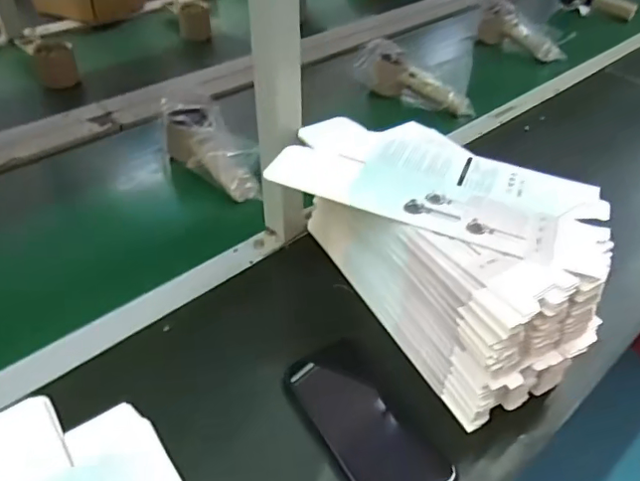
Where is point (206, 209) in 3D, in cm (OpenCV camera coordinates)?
(-15.0, -4.1, 74.1)

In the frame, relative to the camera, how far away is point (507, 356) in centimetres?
39.1

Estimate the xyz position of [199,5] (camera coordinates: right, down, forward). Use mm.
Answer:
(-219, -426, 1018)

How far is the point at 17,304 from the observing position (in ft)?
2.13

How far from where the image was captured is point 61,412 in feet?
1.41

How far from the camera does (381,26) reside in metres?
1.34

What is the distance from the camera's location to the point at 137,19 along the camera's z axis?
3.643 feet

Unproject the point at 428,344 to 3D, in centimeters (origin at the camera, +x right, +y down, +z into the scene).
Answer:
(9.0, 8.6, 46.2)

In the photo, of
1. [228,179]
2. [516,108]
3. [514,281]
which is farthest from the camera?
[516,108]

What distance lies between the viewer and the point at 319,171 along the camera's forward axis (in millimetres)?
471

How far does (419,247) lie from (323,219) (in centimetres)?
17.6

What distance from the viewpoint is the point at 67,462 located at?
402mm

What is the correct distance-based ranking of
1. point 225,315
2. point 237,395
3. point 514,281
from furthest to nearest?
point 225,315 → point 237,395 → point 514,281

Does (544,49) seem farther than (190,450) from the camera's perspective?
Yes

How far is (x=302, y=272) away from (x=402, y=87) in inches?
16.77

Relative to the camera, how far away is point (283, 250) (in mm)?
586

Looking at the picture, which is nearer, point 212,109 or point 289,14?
point 289,14

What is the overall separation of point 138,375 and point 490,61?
3.097 ft

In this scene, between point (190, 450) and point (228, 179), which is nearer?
point (190, 450)

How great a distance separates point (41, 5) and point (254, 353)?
0.94 metres

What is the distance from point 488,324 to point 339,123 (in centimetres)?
25.5

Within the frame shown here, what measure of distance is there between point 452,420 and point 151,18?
3.275 feet

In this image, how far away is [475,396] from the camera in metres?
0.42
